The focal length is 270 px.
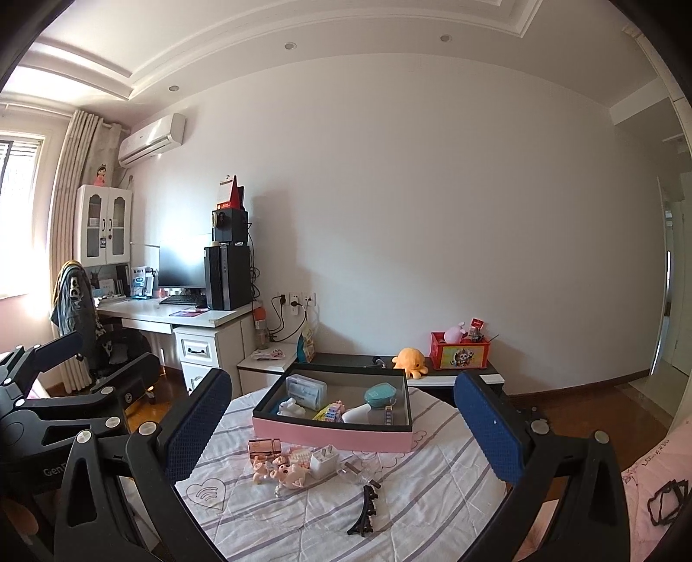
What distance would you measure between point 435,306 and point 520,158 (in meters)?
1.220

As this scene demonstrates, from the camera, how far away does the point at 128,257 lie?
6.212 feet

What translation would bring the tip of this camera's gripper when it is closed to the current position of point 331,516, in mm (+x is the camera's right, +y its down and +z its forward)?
(-13, 249, 128)

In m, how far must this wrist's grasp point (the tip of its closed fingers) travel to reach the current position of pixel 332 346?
1.581

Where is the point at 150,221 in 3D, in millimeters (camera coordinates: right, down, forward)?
(-1652, -646, 1821)

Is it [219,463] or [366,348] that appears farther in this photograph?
[366,348]

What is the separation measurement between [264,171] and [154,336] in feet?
5.788

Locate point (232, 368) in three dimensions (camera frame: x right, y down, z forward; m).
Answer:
(-0.596, 0.398, 1.350)

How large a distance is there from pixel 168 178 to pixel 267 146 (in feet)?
3.135

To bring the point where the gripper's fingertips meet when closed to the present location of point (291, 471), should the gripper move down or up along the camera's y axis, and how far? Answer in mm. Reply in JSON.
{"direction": "down", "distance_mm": 211}

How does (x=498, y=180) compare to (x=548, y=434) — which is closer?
(x=548, y=434)

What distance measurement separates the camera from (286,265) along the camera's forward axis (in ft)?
5.464

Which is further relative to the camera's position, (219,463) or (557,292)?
(557,292)

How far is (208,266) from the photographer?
136.7 cm

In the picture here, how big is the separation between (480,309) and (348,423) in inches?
55.81

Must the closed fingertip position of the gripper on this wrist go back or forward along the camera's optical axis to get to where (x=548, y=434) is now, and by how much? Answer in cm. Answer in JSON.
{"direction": "back", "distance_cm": 6.9}

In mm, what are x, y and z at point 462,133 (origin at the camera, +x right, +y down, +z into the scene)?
(797, -1074, 1386)

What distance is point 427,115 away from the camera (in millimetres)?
1404

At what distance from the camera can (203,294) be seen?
66.66 inches

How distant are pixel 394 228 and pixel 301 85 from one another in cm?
129.1

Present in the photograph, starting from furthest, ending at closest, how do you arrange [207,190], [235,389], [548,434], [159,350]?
[159,350] > [207,190] > [235,389] > [548,434]

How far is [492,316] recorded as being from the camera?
1507 millimetres

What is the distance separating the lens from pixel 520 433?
65 mm

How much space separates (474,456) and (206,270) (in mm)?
1486

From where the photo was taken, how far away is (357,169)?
1.528 meters

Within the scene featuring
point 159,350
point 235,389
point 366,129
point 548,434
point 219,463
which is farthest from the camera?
point 159,350

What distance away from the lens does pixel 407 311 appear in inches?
62.45
